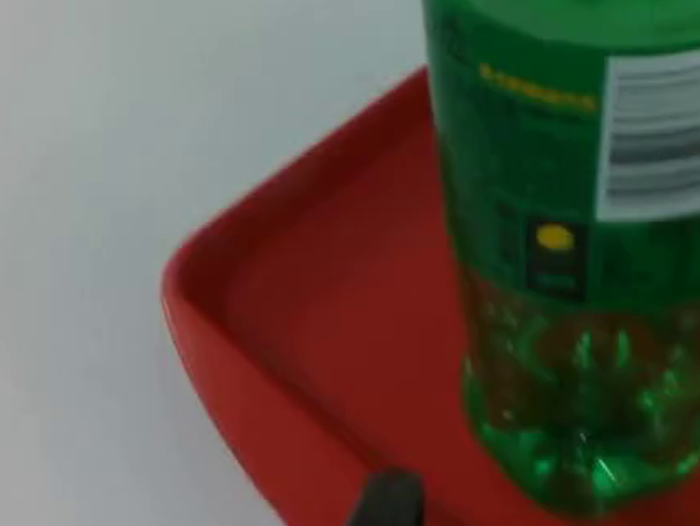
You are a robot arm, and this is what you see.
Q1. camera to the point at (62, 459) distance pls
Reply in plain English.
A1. The point at (62, 459) appears at a camera distance of 28.6 cm.

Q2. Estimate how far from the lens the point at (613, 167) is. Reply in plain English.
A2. The estimated depth of the point at (613, 167) from the camera is 14.7 cm.

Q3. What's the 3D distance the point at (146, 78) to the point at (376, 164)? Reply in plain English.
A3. The Euclidean distance from the point at (146, 78) to the point at (376, 164) measures 10.7 cm.

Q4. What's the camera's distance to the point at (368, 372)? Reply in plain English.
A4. The depth of the point at (368, 372) is 28.5 cm.

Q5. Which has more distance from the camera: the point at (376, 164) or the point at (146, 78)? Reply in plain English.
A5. In this photo, of the point at (146, 78) and the point at (376, 164), the more distant one is the point at (146, 78).

